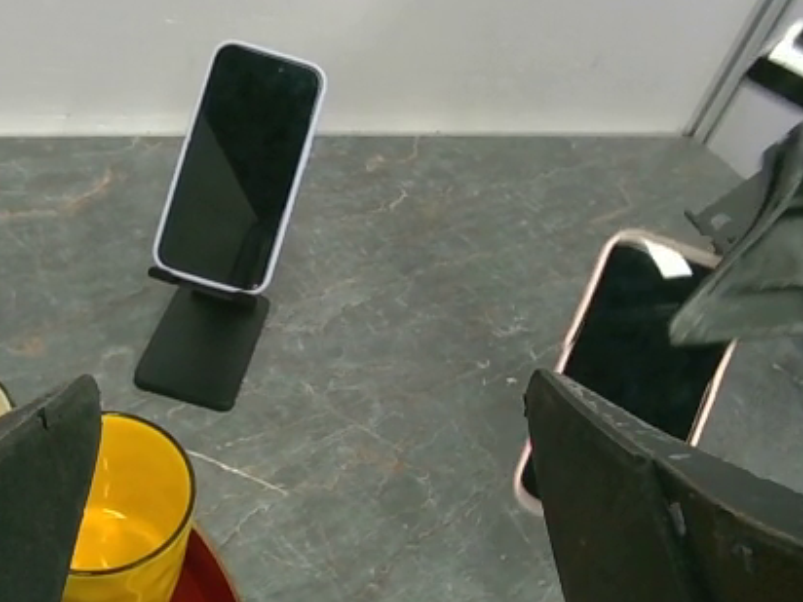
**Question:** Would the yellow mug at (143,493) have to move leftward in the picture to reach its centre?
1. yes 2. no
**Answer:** 2. no

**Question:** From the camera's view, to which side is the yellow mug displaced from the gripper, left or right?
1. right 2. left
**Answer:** 2. left

